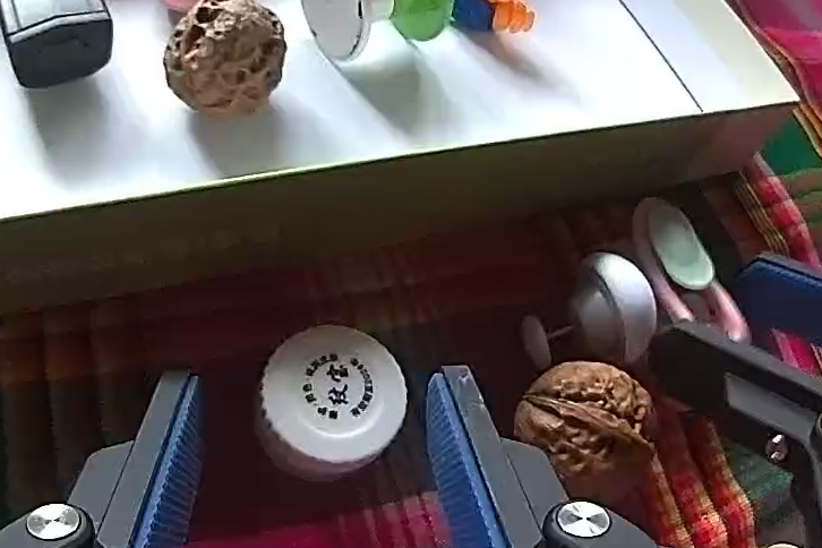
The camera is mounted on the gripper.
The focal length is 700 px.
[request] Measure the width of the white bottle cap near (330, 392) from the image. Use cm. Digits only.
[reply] 2.7
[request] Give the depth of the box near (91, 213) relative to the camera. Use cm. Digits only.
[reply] 11.5
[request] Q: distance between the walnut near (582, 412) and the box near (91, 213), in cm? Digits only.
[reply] 9.7
